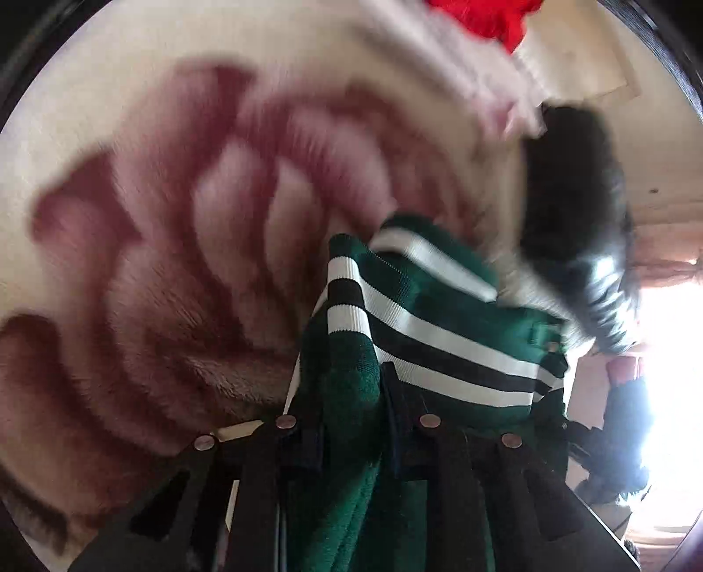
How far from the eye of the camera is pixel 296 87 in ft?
0.520

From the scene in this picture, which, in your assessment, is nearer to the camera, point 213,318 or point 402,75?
point 213,318

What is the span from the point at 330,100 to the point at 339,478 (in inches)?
9.46

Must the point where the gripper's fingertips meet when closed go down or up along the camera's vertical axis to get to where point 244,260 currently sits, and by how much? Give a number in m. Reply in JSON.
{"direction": "up", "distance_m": 0.056}

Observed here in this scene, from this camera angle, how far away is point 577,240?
0.171 metres

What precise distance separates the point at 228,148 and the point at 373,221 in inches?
4.40

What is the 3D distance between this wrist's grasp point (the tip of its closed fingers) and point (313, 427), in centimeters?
5.7

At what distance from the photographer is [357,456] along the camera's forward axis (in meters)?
0.080

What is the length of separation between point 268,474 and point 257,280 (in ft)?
0.359

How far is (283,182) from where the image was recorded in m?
0.152

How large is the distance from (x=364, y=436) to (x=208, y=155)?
16.7 cm

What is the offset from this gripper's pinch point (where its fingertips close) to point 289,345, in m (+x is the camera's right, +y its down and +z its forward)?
(-0.035, -0.009, 0.019)

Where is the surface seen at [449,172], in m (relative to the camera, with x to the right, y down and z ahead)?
(0.099, -0.127, 0.236)

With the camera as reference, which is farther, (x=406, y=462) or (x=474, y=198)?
(x=474, y=198)

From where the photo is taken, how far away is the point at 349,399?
0.088m

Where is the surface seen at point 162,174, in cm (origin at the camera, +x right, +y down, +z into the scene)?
(-10.8, -7.2, 11.3)

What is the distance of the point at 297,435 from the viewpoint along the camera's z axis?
0.237 feet

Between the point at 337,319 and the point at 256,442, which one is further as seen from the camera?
the point at 337,319

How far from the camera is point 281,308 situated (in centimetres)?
14.9

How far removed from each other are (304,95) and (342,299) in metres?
0.169

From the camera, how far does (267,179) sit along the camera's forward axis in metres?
0.147

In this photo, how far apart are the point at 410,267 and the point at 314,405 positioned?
0.096 meters

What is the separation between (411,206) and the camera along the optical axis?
0.206 meters

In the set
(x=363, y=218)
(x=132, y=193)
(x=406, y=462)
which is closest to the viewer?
(x=406, y=462)

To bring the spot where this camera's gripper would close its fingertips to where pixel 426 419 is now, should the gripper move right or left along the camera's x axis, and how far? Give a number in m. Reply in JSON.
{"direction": "right", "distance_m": 0.024}

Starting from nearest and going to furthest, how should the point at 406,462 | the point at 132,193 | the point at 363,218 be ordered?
the point at 406,462 → the point at 132,193 → the point at 363,218

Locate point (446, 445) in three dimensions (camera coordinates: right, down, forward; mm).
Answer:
(26, 40, 62)
